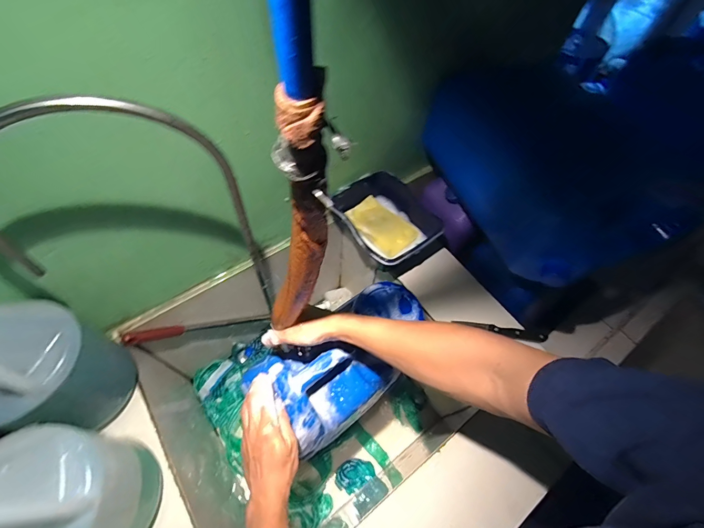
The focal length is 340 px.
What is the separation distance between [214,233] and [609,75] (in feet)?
5.178

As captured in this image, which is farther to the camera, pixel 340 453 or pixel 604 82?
pixel 604 82

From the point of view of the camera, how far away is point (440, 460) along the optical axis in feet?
1.743

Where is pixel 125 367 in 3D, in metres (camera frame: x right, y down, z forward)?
(-0.356, 0.163, 0.532)

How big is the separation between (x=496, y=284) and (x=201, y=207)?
0.622m

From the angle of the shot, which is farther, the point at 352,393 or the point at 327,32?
the point at 327,32

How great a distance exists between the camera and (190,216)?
20.50 inches

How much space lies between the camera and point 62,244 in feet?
1.421

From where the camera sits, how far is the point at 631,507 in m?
0.241

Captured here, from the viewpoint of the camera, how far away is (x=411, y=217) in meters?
0.715

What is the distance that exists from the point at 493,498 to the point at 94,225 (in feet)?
2.245

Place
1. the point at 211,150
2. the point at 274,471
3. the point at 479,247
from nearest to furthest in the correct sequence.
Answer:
the point at 211,150, the point at 274,471, the point at 479,247

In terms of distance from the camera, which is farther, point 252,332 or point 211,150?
point 252,332

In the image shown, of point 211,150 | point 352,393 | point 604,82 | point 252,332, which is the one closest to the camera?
point 211,150

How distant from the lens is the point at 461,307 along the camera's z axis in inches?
27.60

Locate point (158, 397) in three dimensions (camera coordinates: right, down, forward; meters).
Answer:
(-0.443, 0.305, 0.773)

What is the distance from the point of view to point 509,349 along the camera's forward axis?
35.0 cm

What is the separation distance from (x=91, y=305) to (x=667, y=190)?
1467 mm

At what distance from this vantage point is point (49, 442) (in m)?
0.345

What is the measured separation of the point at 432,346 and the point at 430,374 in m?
0.032

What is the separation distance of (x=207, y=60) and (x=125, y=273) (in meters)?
0.347

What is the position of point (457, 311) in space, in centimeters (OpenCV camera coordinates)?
(22.0, 9.9, 70.4)

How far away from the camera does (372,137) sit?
0.768 meters
